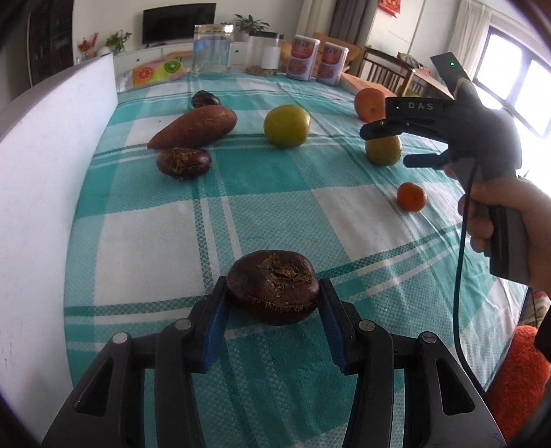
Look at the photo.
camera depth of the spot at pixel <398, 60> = 138.4 centimeters
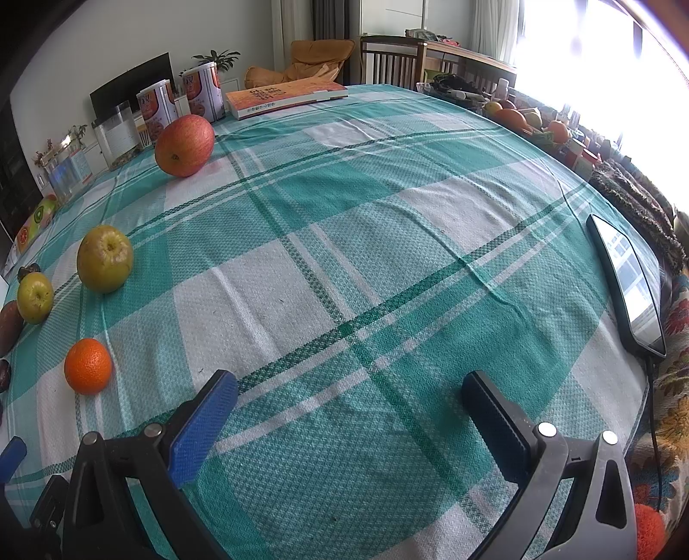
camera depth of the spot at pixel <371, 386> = 10.7 centimeters
